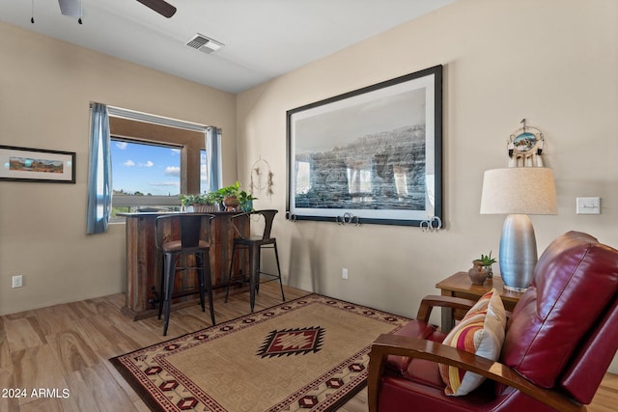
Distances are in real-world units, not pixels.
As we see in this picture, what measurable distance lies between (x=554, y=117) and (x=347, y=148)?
1867mm

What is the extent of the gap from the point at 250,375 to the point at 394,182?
2132mm

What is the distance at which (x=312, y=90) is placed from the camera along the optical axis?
4000 mm

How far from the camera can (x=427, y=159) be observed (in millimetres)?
2939

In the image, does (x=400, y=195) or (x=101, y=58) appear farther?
(x=101, y=58)

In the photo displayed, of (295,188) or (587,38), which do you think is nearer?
(587,38)

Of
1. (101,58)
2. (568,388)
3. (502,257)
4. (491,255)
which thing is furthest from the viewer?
(101,58)

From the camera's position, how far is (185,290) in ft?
11.4

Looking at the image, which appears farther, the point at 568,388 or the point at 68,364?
the point at 68,364

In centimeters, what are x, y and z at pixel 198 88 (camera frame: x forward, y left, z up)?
(473, 165, 176)

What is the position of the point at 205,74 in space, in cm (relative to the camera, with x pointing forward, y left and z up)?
(442, 145, 183)

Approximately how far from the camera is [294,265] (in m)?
4.24

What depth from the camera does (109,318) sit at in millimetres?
3090

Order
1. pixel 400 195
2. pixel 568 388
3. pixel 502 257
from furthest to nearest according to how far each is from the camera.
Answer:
pixel 400 195 → pixel 502 257 → pixel 568 388

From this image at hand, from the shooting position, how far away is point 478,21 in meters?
2.66

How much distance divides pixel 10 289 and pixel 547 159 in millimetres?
5031

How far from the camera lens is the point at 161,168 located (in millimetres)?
4871

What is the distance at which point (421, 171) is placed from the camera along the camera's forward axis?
9.78 ft

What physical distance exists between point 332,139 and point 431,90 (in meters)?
1.21

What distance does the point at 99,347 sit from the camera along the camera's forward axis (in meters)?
2.48

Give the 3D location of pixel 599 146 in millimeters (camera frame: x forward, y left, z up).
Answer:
(2152, -1970, 406)

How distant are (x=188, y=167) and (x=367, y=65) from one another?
3.17 metres

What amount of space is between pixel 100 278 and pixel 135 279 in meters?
1.11
